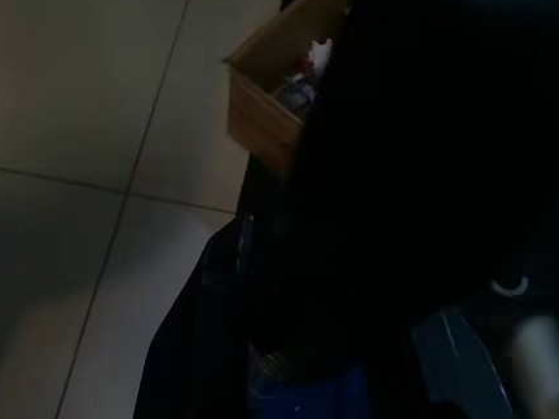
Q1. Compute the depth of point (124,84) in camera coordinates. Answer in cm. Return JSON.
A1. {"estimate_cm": 85.1}

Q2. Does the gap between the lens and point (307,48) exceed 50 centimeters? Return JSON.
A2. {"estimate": true}

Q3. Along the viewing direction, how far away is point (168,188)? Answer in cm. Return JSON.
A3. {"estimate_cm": 80.7}

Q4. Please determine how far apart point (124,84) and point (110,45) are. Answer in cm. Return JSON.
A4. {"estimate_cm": 8.2}

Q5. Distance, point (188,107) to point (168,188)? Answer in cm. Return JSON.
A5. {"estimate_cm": 14.4}

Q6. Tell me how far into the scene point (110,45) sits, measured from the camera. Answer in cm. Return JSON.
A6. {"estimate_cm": 86.8}

